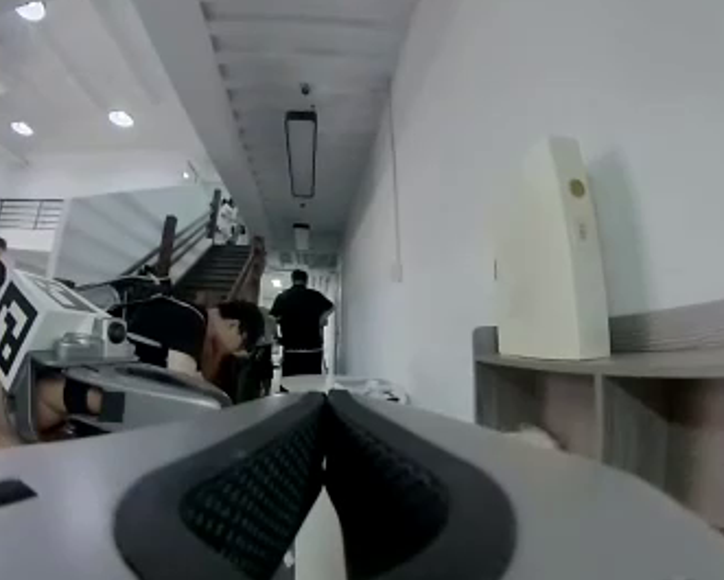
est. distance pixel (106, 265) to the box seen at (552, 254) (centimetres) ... 401.1
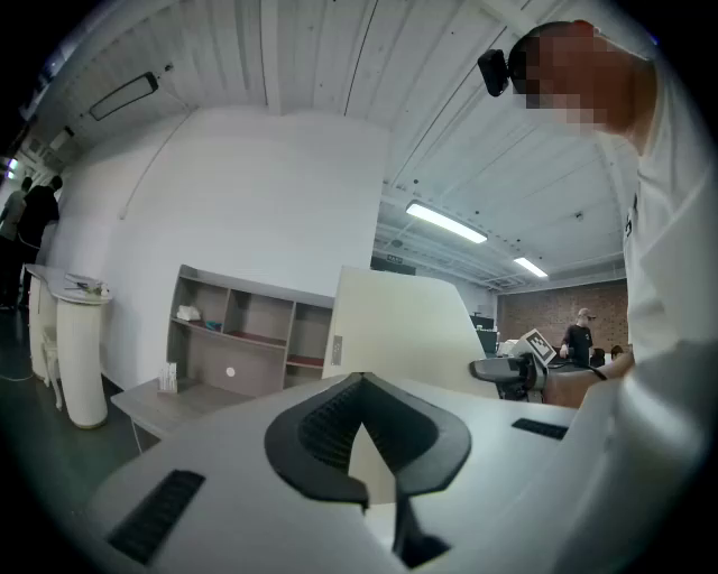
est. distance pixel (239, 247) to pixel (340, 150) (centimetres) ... 96.1
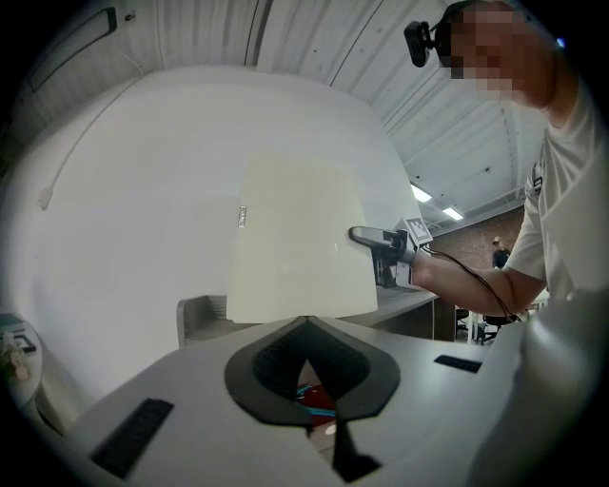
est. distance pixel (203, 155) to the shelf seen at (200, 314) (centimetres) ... 45.7
